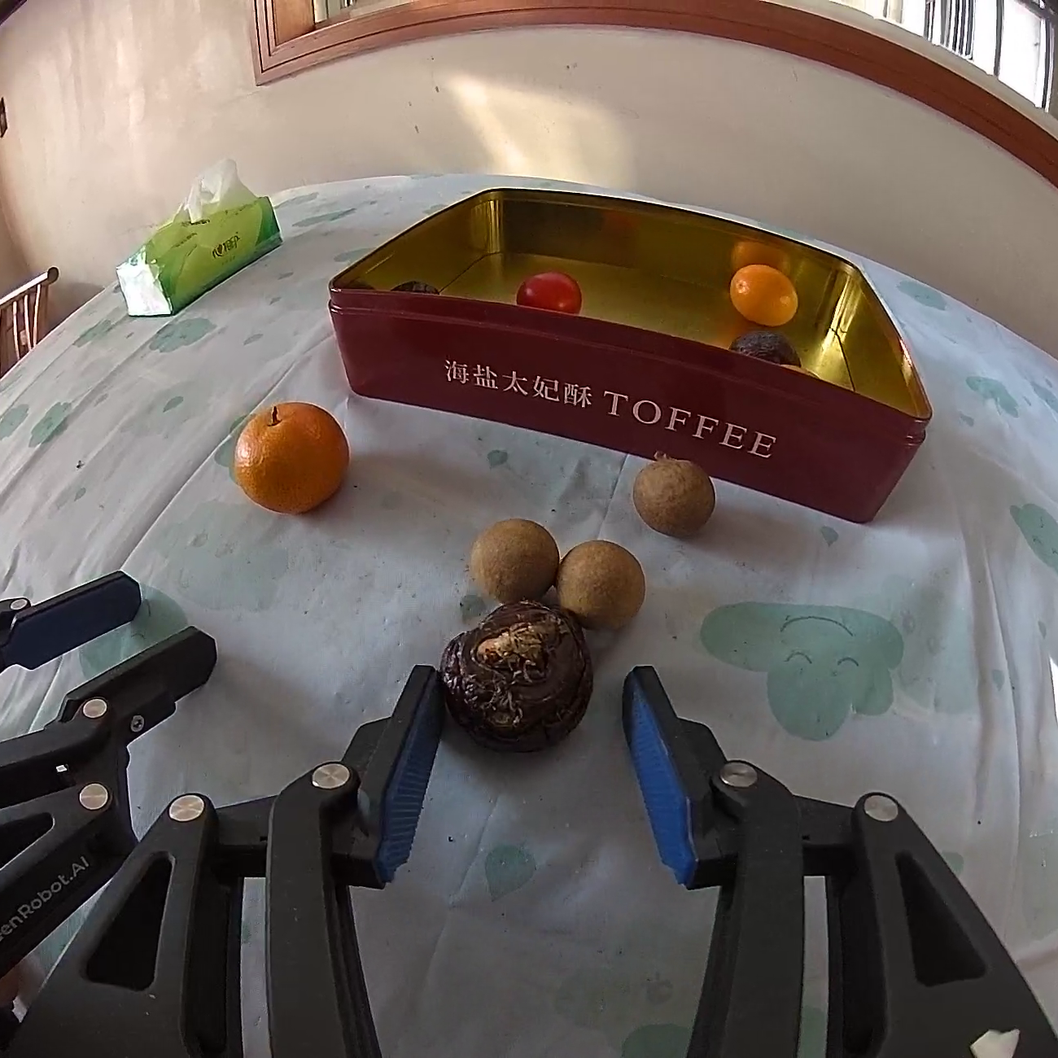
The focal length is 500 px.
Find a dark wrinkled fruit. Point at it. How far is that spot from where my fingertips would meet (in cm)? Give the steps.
Where the fingertips would meet: at (535, 690), depth: about 12.9 cm
Dark wrinkled fruit: at (518, 677), depth: about 10.7 cm
Forward = object depth - fingertip depth = 10.7 - 12.9 = -2.2 cm
Right of the fingertips: about -0.4 cm
Down from the fingertips: about -0.9 cm
Distance = sqrt(forward^2 + right^2 + down^2) = sqrt((-2.2)^2 + (-0.4)^2 + (-0.9)^2) = 2.4 cm
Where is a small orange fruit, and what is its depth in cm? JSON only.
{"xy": [292, 453], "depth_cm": 14.4}
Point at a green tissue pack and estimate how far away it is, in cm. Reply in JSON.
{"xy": [225, 225], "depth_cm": 29.2}
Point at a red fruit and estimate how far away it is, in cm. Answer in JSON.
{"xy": [555, 291], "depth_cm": 21.3}
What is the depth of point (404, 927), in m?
0.090
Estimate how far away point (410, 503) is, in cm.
16.5
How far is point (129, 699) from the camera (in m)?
0.092
